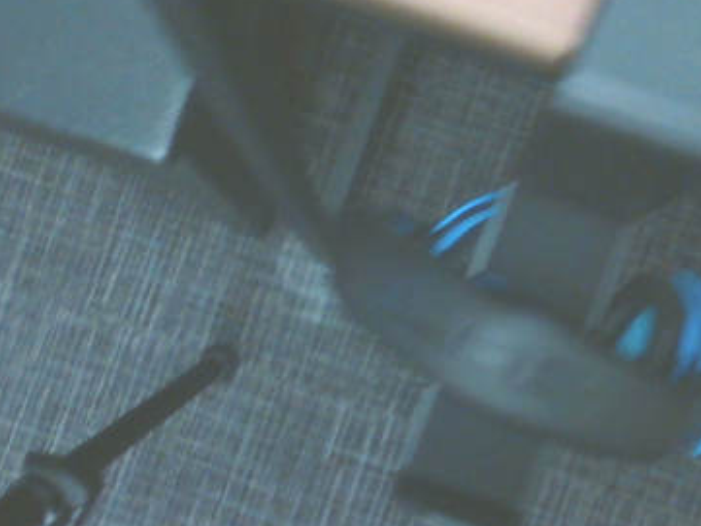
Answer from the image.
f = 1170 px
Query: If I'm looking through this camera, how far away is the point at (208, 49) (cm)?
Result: 34.0 centimeters from the camera.
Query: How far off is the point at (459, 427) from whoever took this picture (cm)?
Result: It's about 32.5 centimeters away.
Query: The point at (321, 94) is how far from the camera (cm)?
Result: Approximately 98.6 centimeters.
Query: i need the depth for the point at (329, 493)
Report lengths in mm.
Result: Maybe 965 millimeters.
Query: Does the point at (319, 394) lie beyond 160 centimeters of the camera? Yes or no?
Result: No.
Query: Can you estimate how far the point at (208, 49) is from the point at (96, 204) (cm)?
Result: approx 67.3 centimeters
